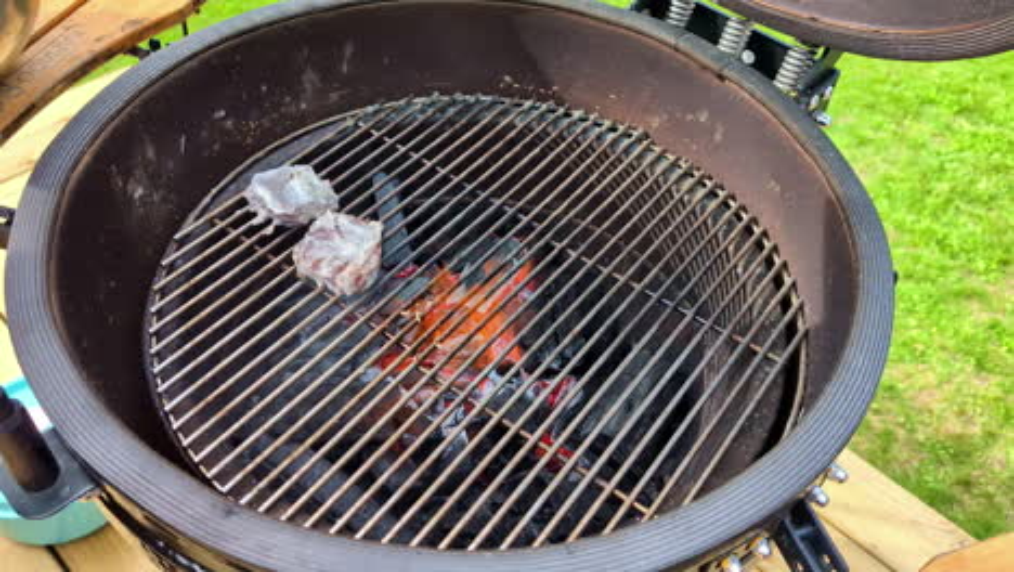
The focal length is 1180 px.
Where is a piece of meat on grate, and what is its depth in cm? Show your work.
Location: (289, 196)
Edges: (243, 196), (336, 196)
Size in pixels = 336 − 243 = 93 px
Actual size ≈ 6.5 cm
Depth = focal length × actual size ÷ size in pixels = 1180 × 6.5 ÷ 93 = 82.5 cm
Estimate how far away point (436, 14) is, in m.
0.91
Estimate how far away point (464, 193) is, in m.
0.87
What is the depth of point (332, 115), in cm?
91.9
